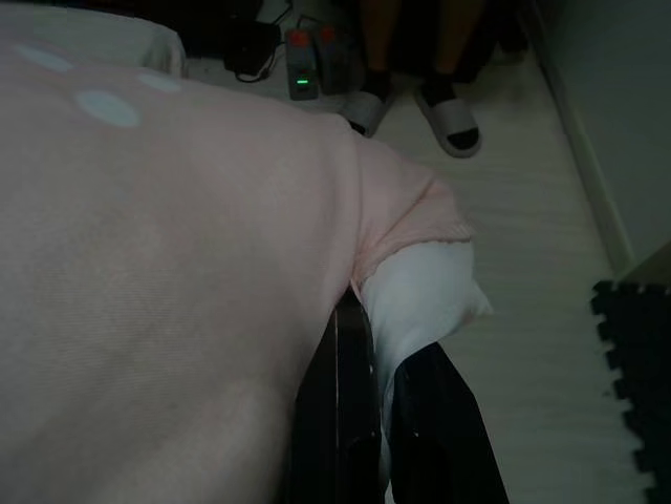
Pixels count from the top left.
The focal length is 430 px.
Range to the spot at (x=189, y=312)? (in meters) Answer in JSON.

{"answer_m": 0.073}

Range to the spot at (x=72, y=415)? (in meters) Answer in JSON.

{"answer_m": 0.063}

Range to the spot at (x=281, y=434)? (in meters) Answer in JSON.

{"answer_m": 0.072}

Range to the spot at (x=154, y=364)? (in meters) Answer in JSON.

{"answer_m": 0.067}

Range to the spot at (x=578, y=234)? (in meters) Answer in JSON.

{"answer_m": 0.908}

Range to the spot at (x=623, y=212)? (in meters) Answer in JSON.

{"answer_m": 0.847}

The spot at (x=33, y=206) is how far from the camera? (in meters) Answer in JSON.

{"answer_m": 0.070}

